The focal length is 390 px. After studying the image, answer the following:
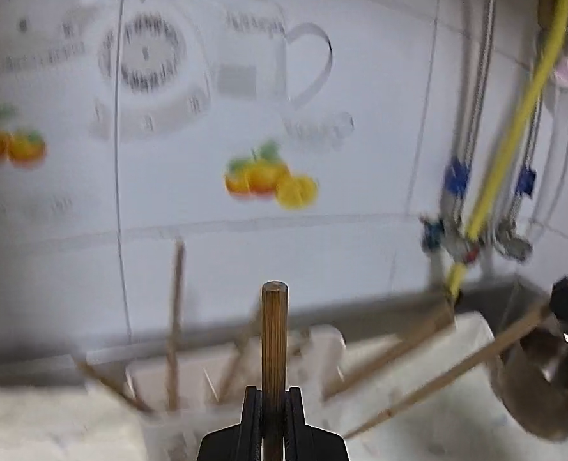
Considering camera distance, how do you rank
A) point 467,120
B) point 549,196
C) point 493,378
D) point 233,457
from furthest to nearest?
1. point 549,196
2. point 493,378
3. point 467,120
4. point 233,457

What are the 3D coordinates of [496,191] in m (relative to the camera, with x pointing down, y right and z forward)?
(-0.065, 0.293, 0.491)

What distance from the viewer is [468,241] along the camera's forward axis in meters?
0.451

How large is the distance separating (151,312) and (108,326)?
48 millimetres

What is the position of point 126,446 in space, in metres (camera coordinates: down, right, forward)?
(0.221, -0.168, 0.344)

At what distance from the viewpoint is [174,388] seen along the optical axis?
12.20 inches

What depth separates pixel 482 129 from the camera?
47.7cm

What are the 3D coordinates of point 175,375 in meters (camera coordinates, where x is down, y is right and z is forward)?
(0.121, -0.093, 0.309)

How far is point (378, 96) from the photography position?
40.1 centimetres

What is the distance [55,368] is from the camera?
12.48 inches

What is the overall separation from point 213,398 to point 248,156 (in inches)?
8.87

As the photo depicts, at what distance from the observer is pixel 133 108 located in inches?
12.05

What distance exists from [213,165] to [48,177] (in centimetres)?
14.8

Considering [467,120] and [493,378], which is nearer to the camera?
[467,120]

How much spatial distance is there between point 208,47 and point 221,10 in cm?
3.7

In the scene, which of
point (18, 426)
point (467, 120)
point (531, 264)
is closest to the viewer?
point (18, 426)

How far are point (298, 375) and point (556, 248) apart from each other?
52.1cm

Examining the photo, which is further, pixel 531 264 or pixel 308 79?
pixel 531 264

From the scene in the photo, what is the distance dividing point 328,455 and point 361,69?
0.379 metres

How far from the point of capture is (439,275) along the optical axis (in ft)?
1.812

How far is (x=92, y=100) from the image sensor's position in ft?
0.944

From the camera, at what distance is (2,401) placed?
278mm

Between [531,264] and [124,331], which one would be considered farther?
[531,264]
